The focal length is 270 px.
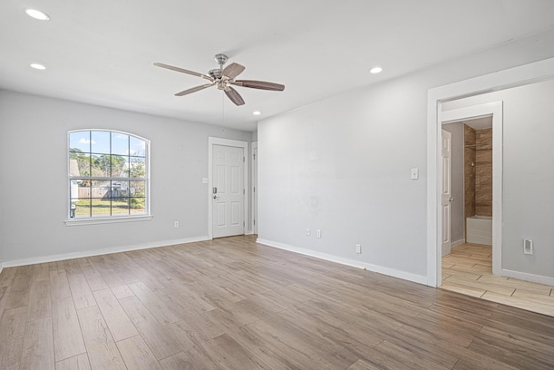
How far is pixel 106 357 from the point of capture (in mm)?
1873

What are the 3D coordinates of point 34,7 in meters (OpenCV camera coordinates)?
(-1.84, -1.35, 2.06)

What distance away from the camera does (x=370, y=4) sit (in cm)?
204

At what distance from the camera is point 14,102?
4005mm

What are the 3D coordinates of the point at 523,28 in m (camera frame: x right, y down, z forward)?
(2.16, -1.37, 2.37)

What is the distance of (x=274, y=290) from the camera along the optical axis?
309 cm

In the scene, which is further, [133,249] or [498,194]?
[133,249]

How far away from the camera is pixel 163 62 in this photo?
9.74 feet

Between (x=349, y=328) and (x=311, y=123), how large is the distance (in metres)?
3.23

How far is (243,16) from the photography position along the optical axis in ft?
7.18

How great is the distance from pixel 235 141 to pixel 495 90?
16.3 feet

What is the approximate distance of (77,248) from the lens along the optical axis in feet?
14.8

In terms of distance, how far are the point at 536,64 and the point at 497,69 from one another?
11.2 inches

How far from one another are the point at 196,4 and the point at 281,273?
311cm

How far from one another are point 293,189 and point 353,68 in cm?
238

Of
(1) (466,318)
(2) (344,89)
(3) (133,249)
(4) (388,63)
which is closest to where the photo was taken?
(1) (466,318)

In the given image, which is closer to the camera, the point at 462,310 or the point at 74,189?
the point at 462,310

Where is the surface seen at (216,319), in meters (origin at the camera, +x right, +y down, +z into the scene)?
(-0.54, 1.19, 2.41)

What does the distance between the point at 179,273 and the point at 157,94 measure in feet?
8.60

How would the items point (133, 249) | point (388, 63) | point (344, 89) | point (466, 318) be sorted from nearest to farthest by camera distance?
1. point (466, 318)
2. point (388, 63)
3. point (344, 89)
4. point (133, 249)

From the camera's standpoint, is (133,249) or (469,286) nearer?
(469,286)

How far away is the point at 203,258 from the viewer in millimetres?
4439

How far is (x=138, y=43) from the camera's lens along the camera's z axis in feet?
8.47
